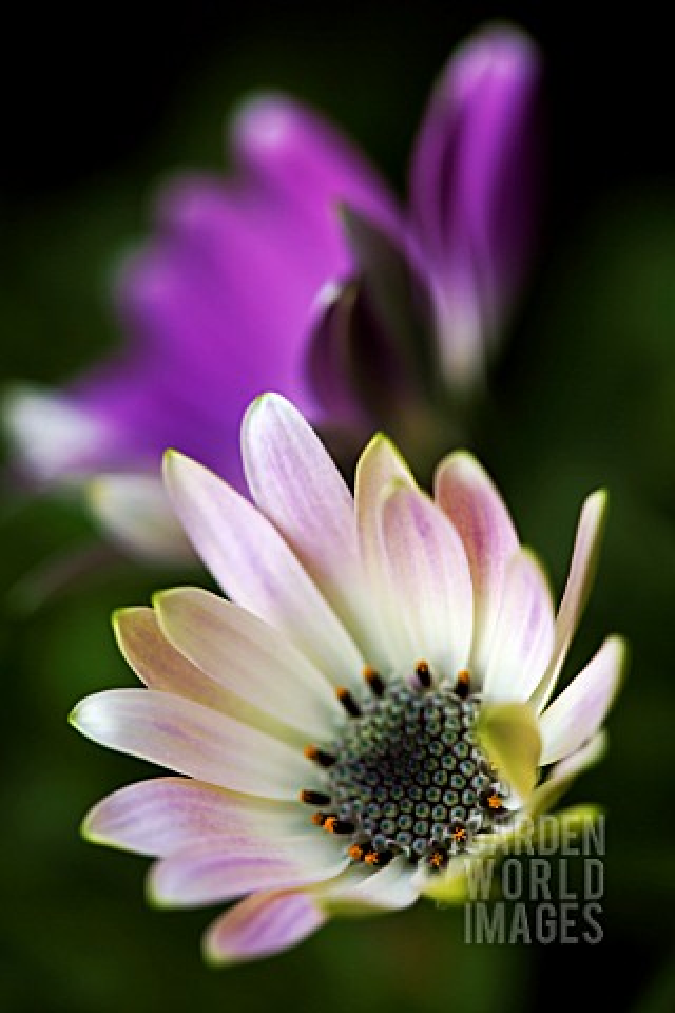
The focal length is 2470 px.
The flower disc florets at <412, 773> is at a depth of 181 millimeters.
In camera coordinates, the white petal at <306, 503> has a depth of 170 millimeters.
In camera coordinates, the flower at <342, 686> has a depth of 183 millimeters.
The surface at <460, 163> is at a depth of 212 millimeters.
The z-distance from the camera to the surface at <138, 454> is 226 millimeters.
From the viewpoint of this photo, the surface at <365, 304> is 195 millimeters away.
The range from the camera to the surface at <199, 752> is 168 millimeters.
